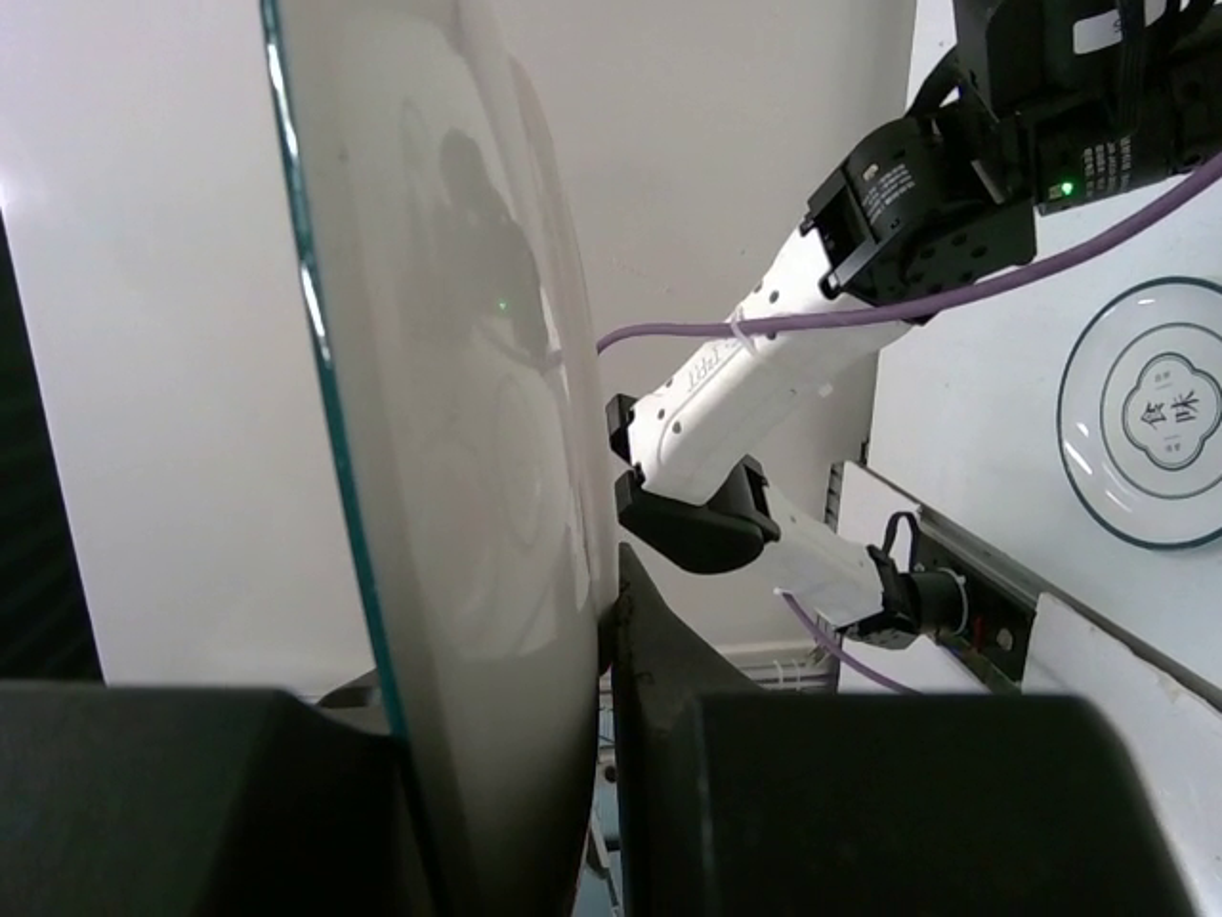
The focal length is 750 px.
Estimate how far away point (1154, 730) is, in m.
0.52
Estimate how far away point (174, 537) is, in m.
0.95
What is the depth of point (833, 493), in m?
1.06
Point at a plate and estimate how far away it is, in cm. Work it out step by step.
Position in the image: (1138, 411)
Endpoints: (1139, 287), (1139, 545)
Apparent size = 545 - 287 = 258 px
Real size ≈ 18.5 cm
Depth = focal length · real size / apparent size = 750 · 18.5 / 258 = 53.8 cm
